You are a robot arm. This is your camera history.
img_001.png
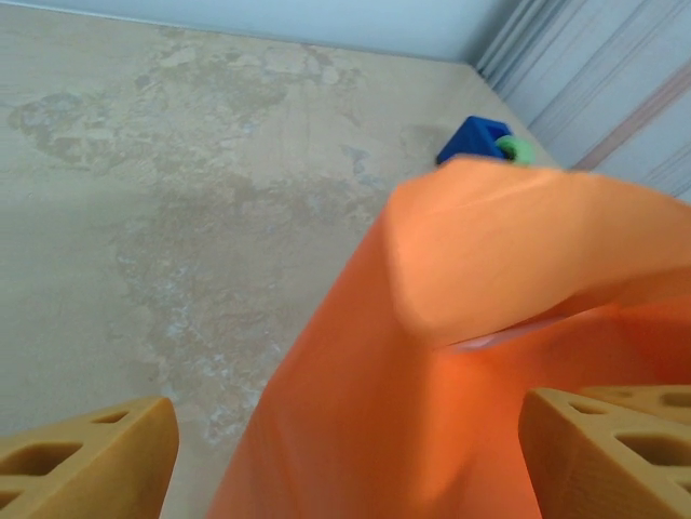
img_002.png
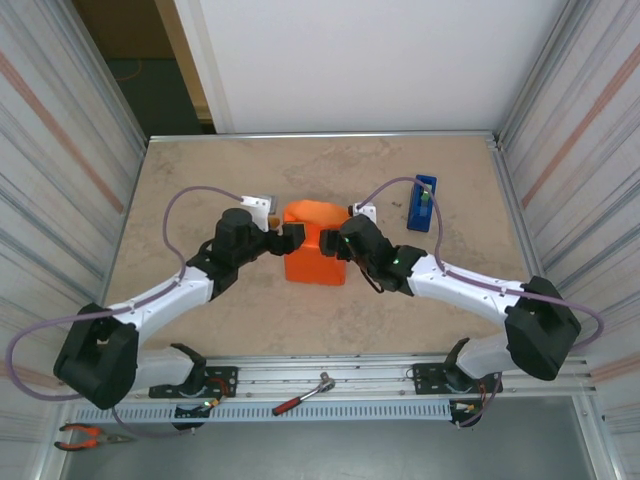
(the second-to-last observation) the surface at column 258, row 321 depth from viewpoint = 28.3 cm
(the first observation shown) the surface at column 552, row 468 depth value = 8.1 cm
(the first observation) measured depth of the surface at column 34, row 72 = 32.7 cm
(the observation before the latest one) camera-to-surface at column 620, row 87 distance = 62.7 cm
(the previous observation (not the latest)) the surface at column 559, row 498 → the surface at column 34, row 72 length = 42.1 cm
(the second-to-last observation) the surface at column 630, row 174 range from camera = 63.6 cm
